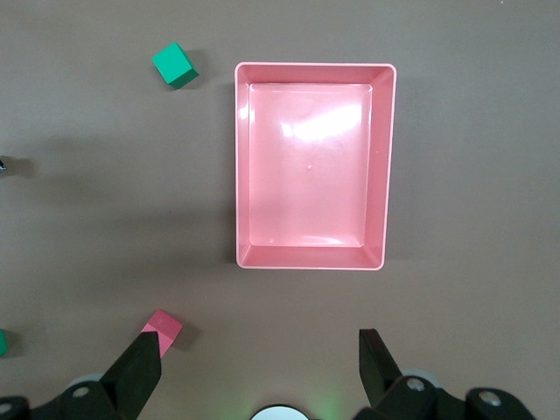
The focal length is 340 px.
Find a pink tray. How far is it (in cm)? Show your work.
Pixel: (311, 263)
Edges: (312, 268), (315, 64)
Size in the image = sqrt((315 - 312)^2 + (268 - 64)^2) = 204 px
True size: about 32.3 cm
Distance = focal length * true size / size in the image = 340 * 32.3 / 204 = 53.8 cm
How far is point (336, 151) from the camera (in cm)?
61.6
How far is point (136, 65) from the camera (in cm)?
59.3
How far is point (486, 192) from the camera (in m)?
0.626
